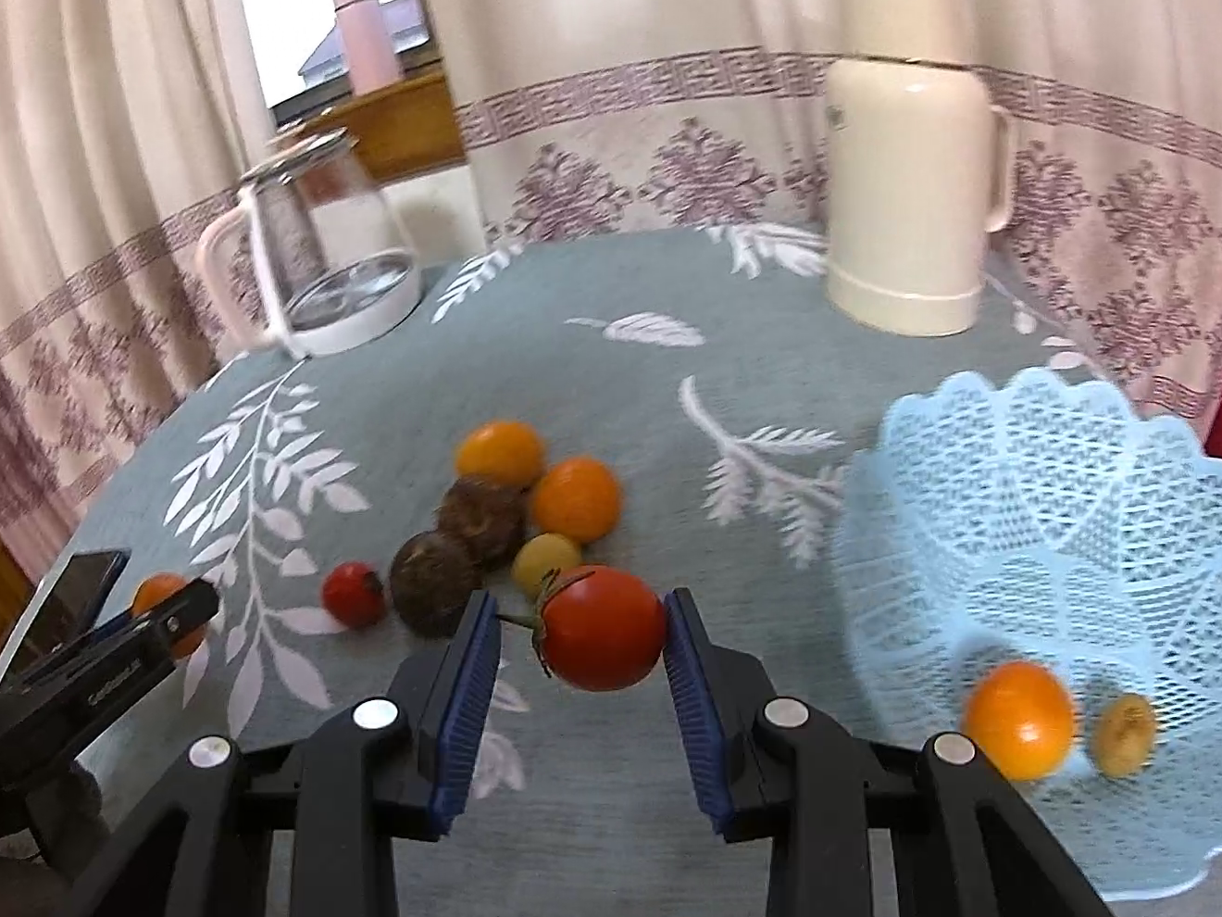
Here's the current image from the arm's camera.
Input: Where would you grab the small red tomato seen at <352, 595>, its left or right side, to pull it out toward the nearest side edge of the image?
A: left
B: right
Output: A
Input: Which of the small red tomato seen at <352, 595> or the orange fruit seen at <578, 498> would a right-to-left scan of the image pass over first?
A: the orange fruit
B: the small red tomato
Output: A
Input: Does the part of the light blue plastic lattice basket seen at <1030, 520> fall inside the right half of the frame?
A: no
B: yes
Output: B
